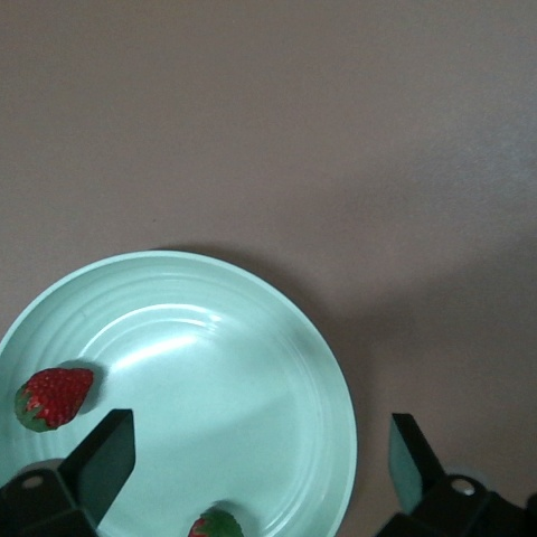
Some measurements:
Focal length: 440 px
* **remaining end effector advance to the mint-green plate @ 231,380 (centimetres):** 7.6
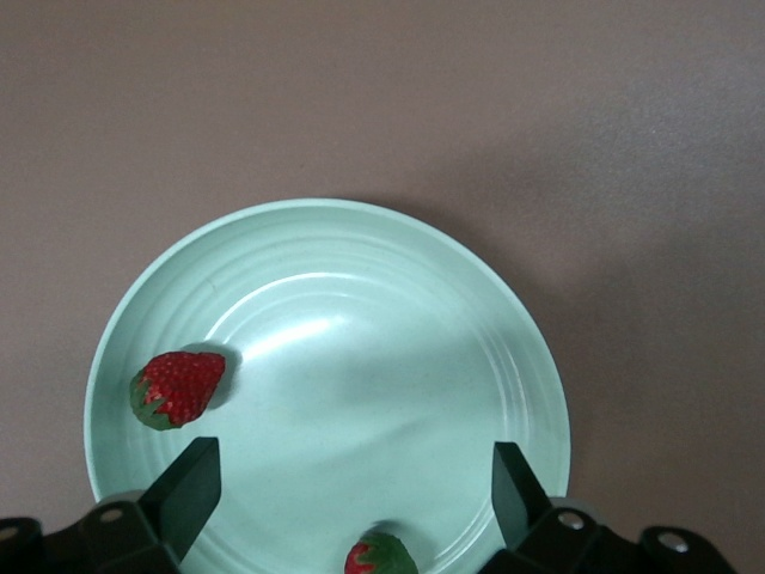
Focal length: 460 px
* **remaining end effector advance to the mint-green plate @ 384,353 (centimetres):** 4.1
